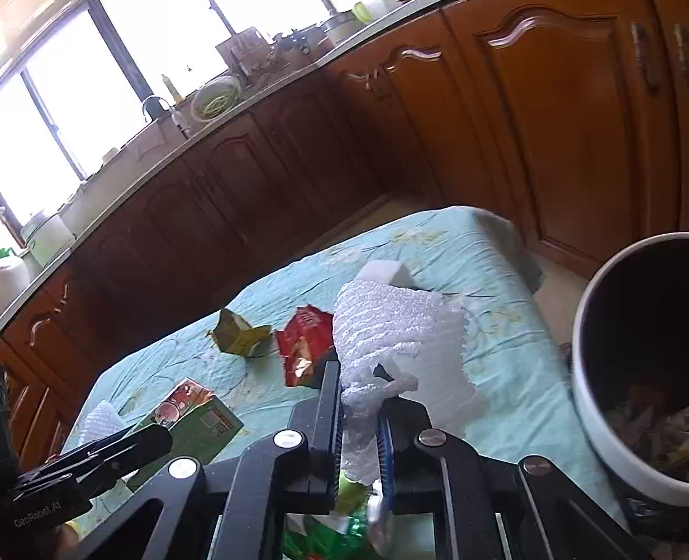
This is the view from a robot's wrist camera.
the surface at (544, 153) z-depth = 59 cm
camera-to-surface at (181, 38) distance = 154 cm
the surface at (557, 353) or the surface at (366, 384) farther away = the surface at (557, 353)
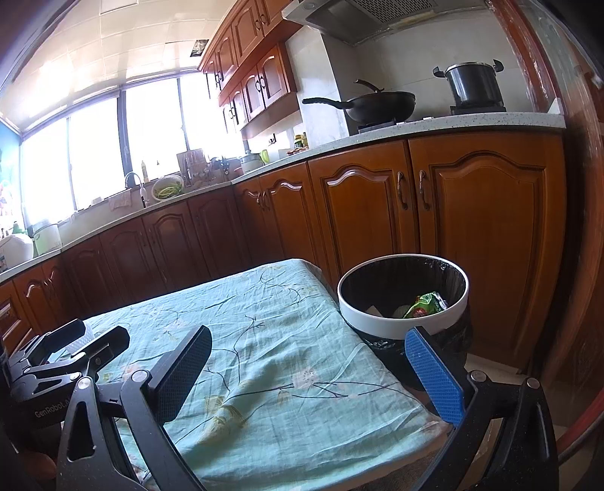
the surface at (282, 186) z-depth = 111 cm
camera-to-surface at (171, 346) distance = 32 cm
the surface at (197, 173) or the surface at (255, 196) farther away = the surface at (197, 173)
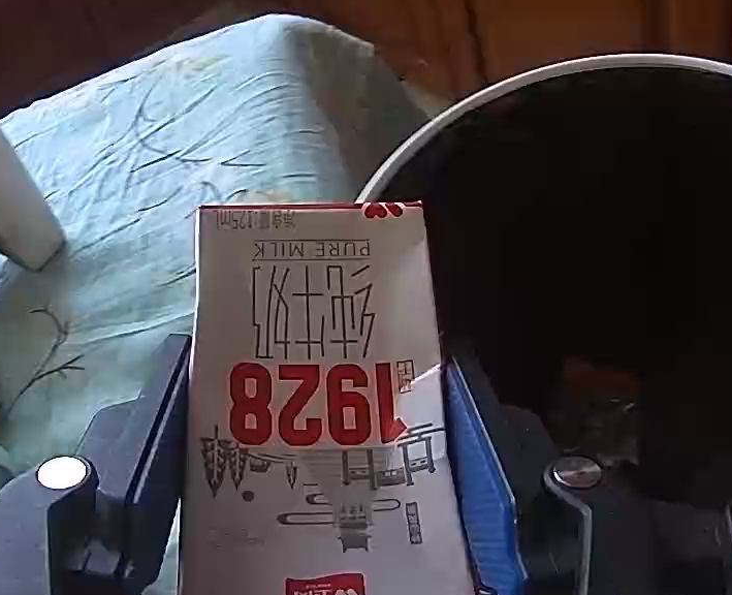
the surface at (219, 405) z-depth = 11 cm
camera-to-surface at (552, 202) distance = 27 cm
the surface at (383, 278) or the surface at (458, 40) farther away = the surface at (458, 40)
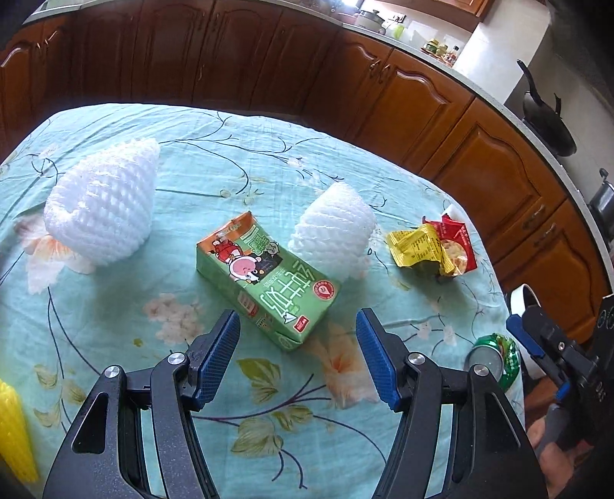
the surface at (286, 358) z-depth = 14 cm
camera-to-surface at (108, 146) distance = 18 cm
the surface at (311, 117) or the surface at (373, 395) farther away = the surface at (311, 117)
